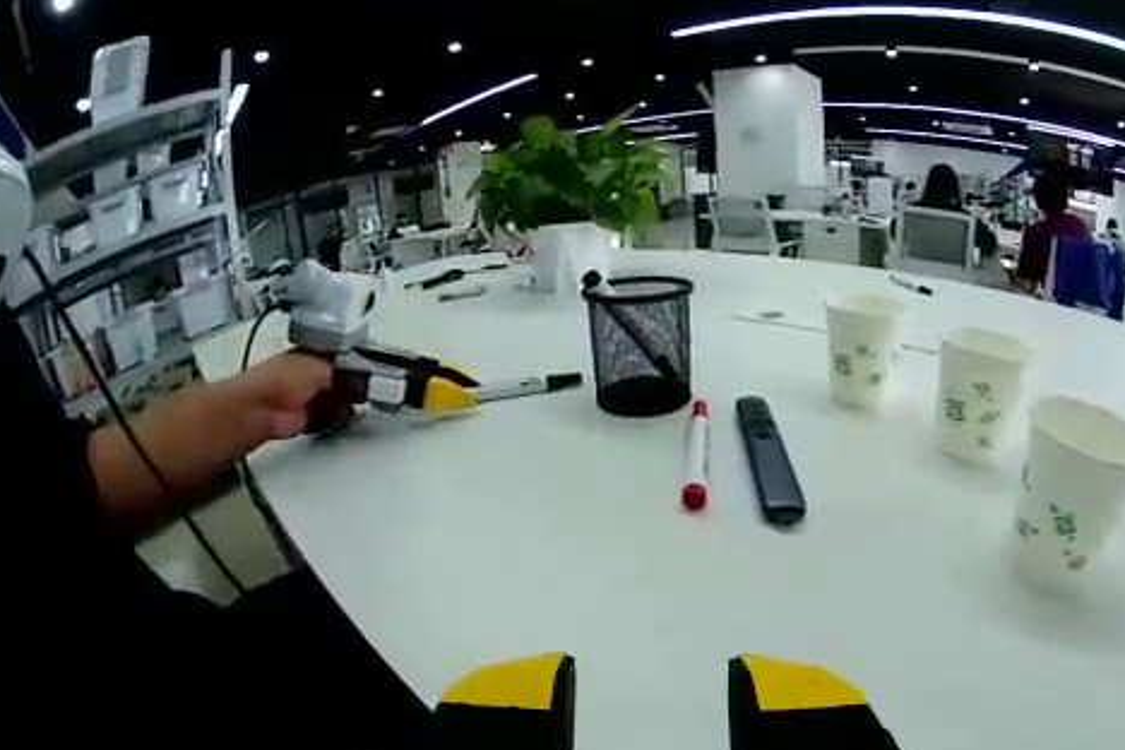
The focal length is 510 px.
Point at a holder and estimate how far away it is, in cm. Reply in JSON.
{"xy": [643, 344], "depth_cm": 37.7}
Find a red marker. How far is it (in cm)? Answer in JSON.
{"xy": [693, 455], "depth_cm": 32.3}
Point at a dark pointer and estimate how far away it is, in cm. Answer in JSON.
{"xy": [770, 457], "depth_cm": 30.7}
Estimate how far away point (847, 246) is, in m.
2.871
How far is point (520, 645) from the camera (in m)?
0.203
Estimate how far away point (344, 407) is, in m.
0.403
